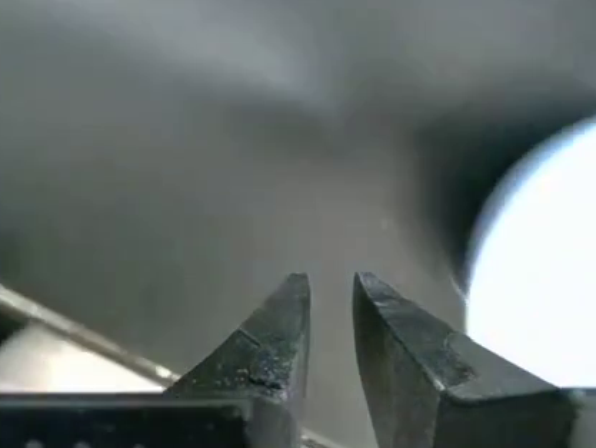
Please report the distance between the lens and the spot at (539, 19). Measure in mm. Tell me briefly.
About 206 millimeters from the camera.
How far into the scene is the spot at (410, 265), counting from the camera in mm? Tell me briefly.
255 millimeters from the camera.
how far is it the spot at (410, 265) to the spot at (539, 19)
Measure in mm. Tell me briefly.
About 132 millimeters apart.
